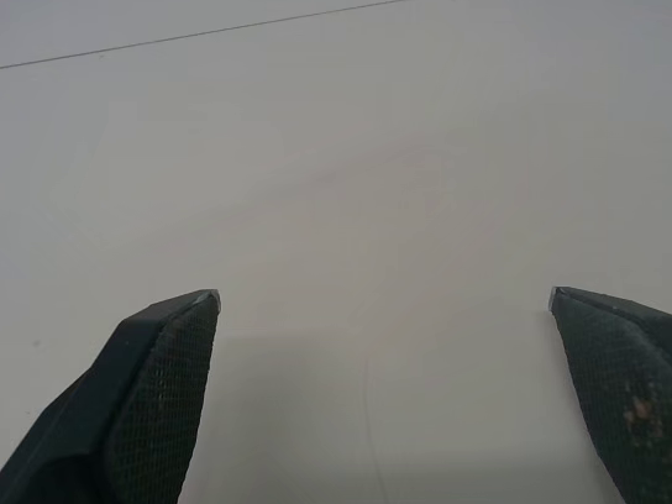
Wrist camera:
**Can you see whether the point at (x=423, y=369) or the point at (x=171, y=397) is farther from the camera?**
point at (x=423, y=369)

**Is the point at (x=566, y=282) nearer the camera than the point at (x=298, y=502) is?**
nope

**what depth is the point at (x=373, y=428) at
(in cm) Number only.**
9.7

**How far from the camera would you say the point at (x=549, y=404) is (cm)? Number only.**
9.6

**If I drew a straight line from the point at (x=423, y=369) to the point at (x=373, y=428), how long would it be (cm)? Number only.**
1.7

